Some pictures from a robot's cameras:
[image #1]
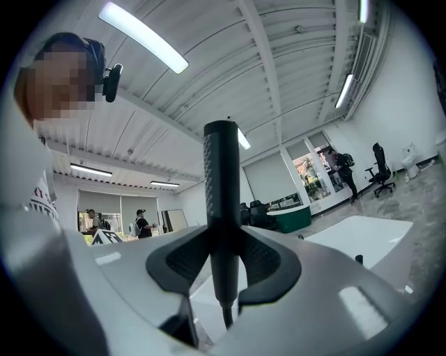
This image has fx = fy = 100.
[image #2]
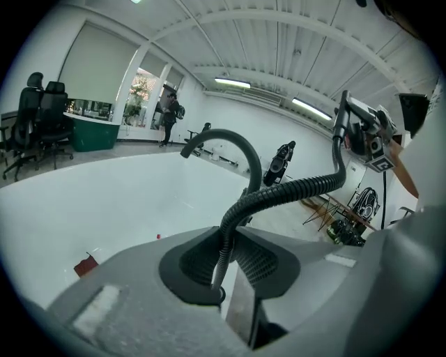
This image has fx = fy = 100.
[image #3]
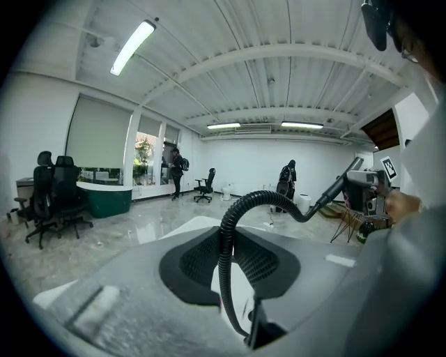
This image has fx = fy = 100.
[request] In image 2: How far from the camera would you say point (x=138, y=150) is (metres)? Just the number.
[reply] 2.02
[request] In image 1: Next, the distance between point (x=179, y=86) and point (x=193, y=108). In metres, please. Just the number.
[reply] 0.46
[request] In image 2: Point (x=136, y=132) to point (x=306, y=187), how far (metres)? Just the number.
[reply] 3.57
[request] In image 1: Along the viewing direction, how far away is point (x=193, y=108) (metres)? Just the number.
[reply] 1.61
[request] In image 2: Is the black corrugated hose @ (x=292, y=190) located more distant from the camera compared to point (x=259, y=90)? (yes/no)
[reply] No.
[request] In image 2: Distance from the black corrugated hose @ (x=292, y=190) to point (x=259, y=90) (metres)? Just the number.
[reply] 3.71
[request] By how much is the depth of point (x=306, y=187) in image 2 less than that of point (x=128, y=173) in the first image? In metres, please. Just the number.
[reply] 2.62
